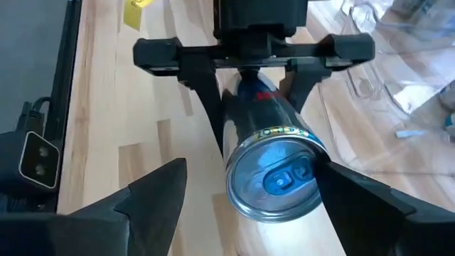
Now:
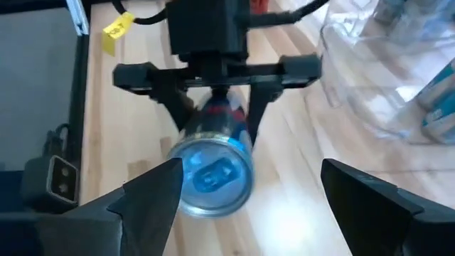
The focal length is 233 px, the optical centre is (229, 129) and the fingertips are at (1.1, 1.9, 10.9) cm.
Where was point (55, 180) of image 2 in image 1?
[28, 159]
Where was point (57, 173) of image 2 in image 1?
[32, 152]
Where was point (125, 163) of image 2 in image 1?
[116, 146]
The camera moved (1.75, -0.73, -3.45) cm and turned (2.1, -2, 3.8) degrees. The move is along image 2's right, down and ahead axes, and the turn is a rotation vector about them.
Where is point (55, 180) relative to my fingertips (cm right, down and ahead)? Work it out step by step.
Same point in image 1: (28, 159)
Lens distortion: small, but the parallax is too slight for a reliable depth
Depth by eye ≈ 22.9 cm
Right of the camera ≈ -17.5 cm
Down from the camera ≈ 5.1 cm
From the fingertips = (right, down, depth) - fingertips = (-17.5, 5.1, 22.9) - (1.1, 1.9, 10.9) = (-18.6, 3.2, 12.0) cm
Between the fingers? no
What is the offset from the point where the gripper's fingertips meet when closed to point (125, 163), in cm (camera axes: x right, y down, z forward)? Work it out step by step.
Same point in image 1: (116, 146)
Lens distortion: small
Corrected for the turn = (116, 146) rotated by (-2.1, 2, -3.8) degrees = (127, 161)
Shift in x = 127 - 125 = 2 px, too small to triangulate
Depth by eye ≈ 29.1 cm
Right of the camera ≈ -13.2 cm
Down from the camera ≈ 4.3 cm
From the fingertips = (right, down, depth) - fingertips = (-13.2, 4.3, 29.1) - (1.1, 1.9, 10.9) = (-14.3, 2.4, 18.2) cm
Between the fingers? no
